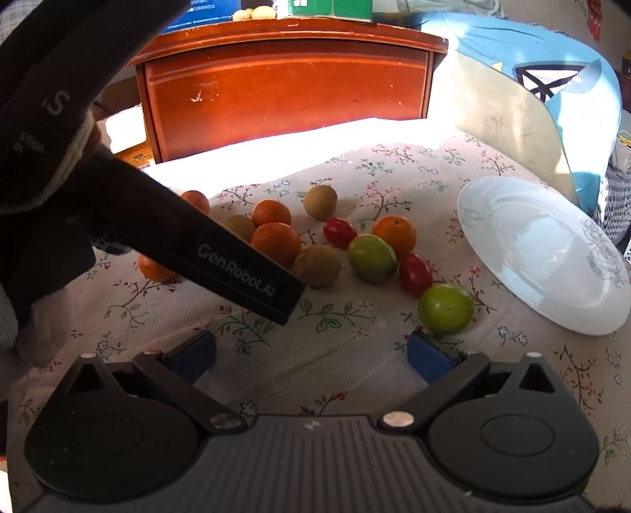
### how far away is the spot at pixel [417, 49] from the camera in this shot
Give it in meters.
0.355

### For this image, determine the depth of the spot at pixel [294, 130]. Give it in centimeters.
39.5

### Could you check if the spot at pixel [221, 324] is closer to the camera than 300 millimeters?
yep

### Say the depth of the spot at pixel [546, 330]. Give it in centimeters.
15.2

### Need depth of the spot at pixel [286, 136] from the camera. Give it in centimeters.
38.3

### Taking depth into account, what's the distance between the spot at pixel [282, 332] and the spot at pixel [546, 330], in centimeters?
18.0

